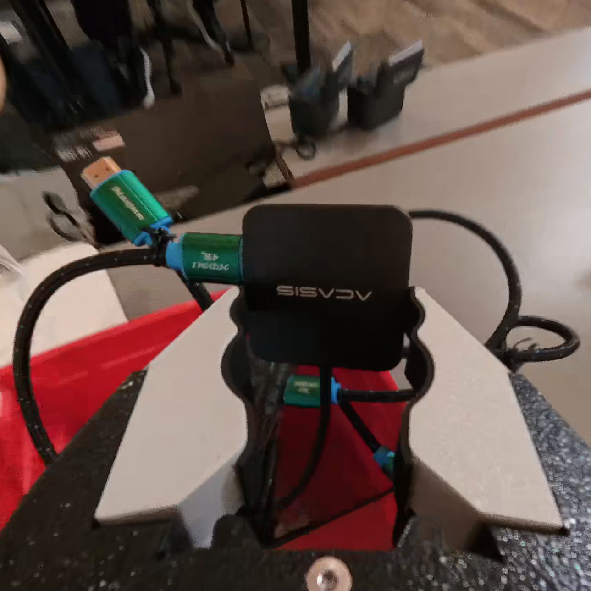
Query: what depth is the black HDMI switch near 327,261 at
(in centimeters)
Result: The black HDMI switch near 327,261 lies at roughly 13.1 cm from the camera.
Query: How much distance lies between pixel 27,248 and the red mat near 105,360, point to point? (in centimeters)
Result: Pixel 27,248 and the red mat near 105,360 are 27.7 cm apart.
Query: how far away is the grey table near 527,247 from the camera in this shot
(in centimeters)
Result: The grey table near 527,247 is at a depth of 37.2 cm.
Query: How long would a straight line from the black HDMI switch near 327,261 to pixel 286,491 be? (in centimeters)
Result: The direct distance between the black HDMI switch near 327,261 and pixel 286,491 works out to 16.7 cm.
Query: the depth at the red mat near 105,360? (in centimeters)
Result: From the lens, the red mat near 105,360 is about 24.8 cm away.
Query: what is distance of pixel 119,465 to the camera
(in centimeters)
Result: The z-distance from the camera to pixel 119,465 is 6.9 cm.
